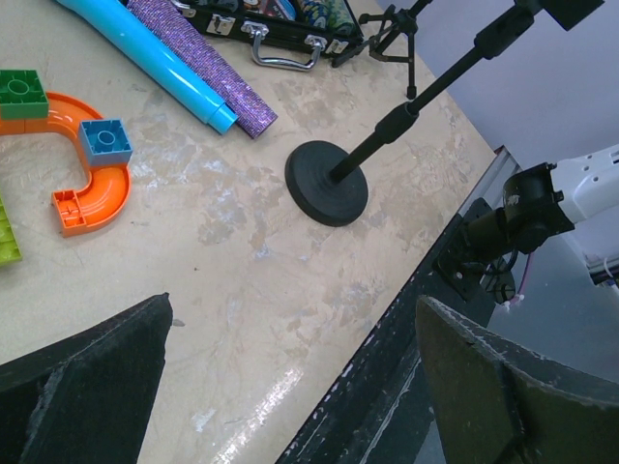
Taken left-right from the claw, the glittery purple microphone located at (176, 39) is located 13.2 centimeters left.
The approach-axis offset between the TCP and the glittery purple microphone located at (176, 39) is 35.0 centimeters.
